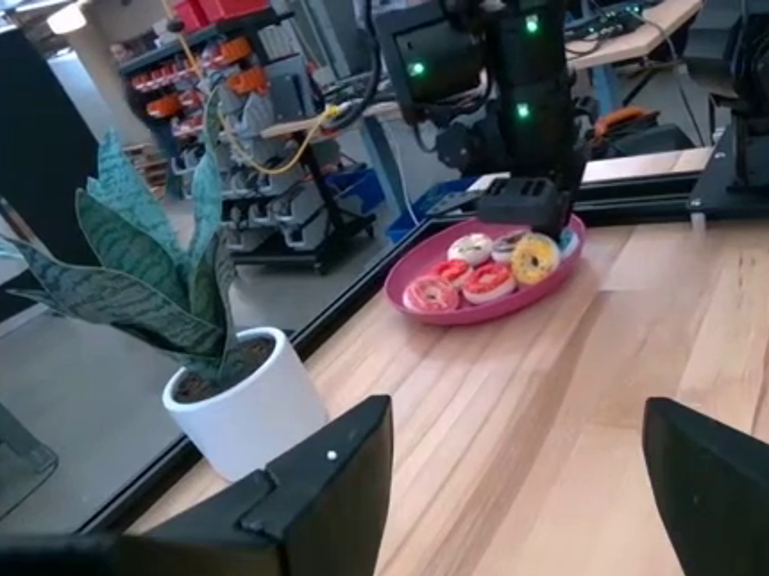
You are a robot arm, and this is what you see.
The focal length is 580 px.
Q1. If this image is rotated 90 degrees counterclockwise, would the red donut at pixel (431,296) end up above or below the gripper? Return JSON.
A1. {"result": "below"}

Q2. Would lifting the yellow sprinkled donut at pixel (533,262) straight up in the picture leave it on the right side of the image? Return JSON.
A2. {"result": "yes"}

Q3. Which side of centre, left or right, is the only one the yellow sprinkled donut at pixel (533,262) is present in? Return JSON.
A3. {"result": "right"}

